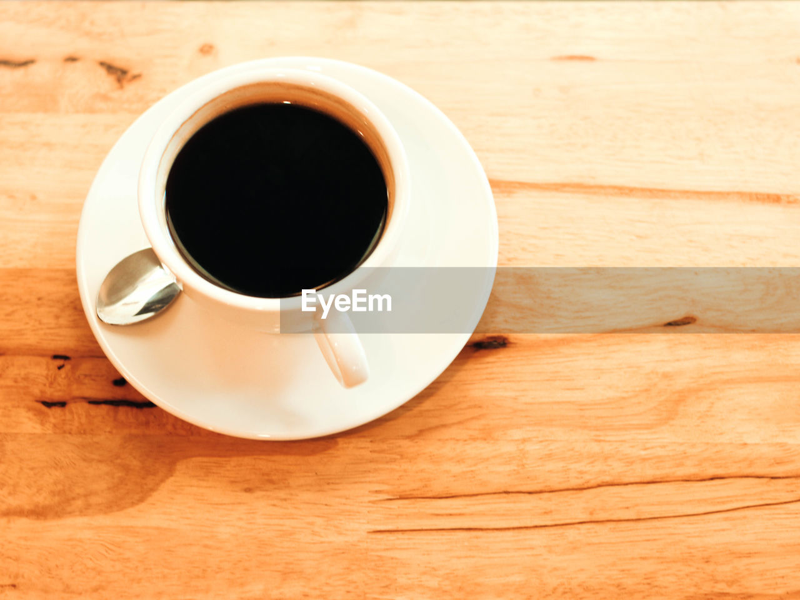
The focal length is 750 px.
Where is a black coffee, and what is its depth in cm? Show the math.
Pixel: (275, 199)
Edges: (166, 200), (385, 199)
Size in the image = sqrt((385 - 166)^2 + (200 - 199)^2) = 219 px
Physical size ≈ 7.6 cm
Depth = focal length * physical size / size in the image = 750 * 7.6 / 219 = 26.0 cm
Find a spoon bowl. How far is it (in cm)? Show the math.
Pixel: (136, 290)
Edges: (97, 316), (165, 270)
Size in the image = sqrt((165 - 97)^2 + (316 - 270)^2) = 82 px
Physical size ≈ 2.8 cm
Depth = focal length * physical size / size in the image = 750 * 2.8 / 82 = 25.6 cm
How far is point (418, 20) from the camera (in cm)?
33.6
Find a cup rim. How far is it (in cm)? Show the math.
Pixel: (209, 95)
Edges: (139, 215), (400, 143)
Size in the image = sqrt((400 - 139)^2 + (215 - 143)^2) = 271 px
Physical size ≈ 8.5 cm
Depth = focal length * physical size / size in the image = 750 * 8.5 / 271 = 23.5 cm
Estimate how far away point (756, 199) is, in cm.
31.7
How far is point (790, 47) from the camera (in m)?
0.34
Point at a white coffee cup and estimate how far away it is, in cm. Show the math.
Pixel: (268, 307)
Edges: (239, 72), (345, 386)
Size in the image = sqrt((345 - 239)^2 + (386 - 72)^2) = 331 px
Physical size ≈ 10.5 cm
Depth = focal length * physical size / size in the image = 750 * 10.5 / 331 = 23.8 cm
